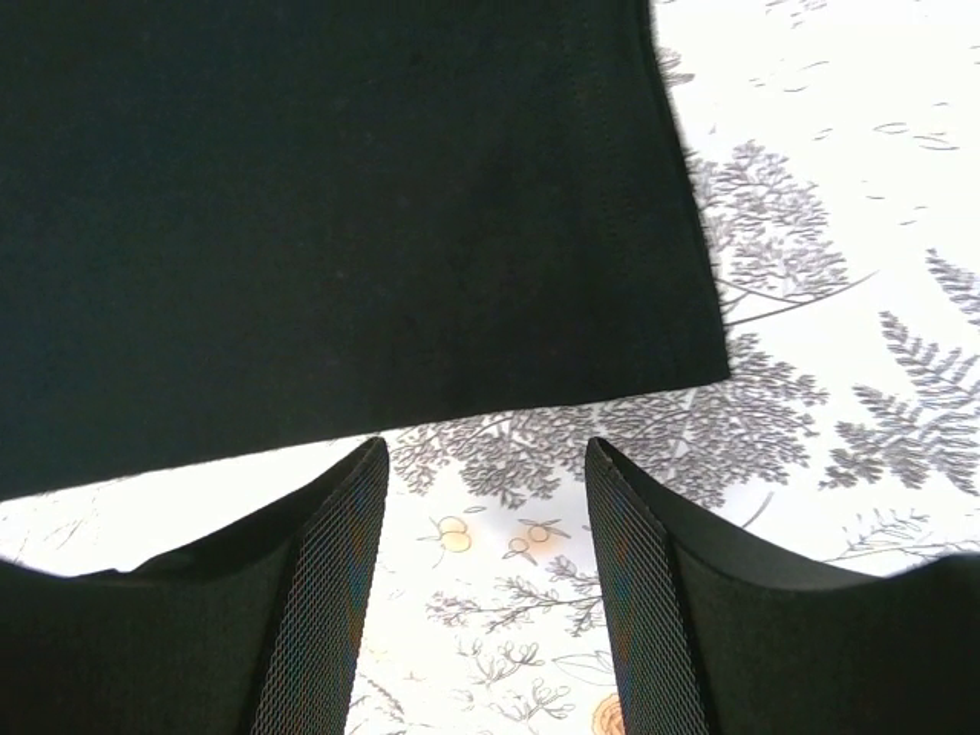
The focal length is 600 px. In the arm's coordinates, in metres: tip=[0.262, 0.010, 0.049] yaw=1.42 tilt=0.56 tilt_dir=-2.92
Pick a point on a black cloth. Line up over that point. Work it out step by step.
Black cloth: at (294, 222)
Where the gripper would land: (515, 392)
Error right in the image: about -0.068 m
Error up in the image: about 0.049 m
Image right, in the arm's axes = (cos(yaw), sin(yaw)) = (cos(1.42), sin(1.42)) = (0.150, 0.989)
Image up, in the arm's axes = (-sin(yaw), cos(yaw)) = (-0.989, 0.150)
Move = error right * image right + error up * image up = -0.068 * (0.150, 0.989) + 0.049 * (-0.989, 0.150) = (-0.059, -0.060) m
Target = tip + move = (0.262, 0.010) + (-0.059, -0.060) = (0.203, -0.050) m
Distance to move = sqrt((-0.059)^2 + (-0.060)^2) = 0.084 m
Lined up before the move (within 0.02 m)? 0.084 >= 0.02, so no
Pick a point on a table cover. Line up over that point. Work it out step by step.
Table cover: at (829, 114)
Where the gripper would land: (515, 392)
Error right in the image: about 0.075 m
Error up in the image: about 0.078 m
Image right, in the arm's axes = (cos(yaw), sin(yaw)) = (cos(1.42), sin(1.42)) = (0.150, 0.989)
Image up, in the arm's axes = (-sin(yaw), cos(yaw)) = (-0.989, 0.150)
Move = error right * image right + error up * image up = 0.075 * (0.150, 0.989) + 0.078 * (-0.989, 0.150) = (-0.066, 0.086) m
Target = tip + move = (0.262, 0.010) + (-0.066, 0.086) = (0.196, 0.096) m
Distance to move = sqrt((-0.066)^2 + 0.086^2) = 0.108 m
Lined up before the move (within 0.02 m)? 0.108 >= 0.02, so no
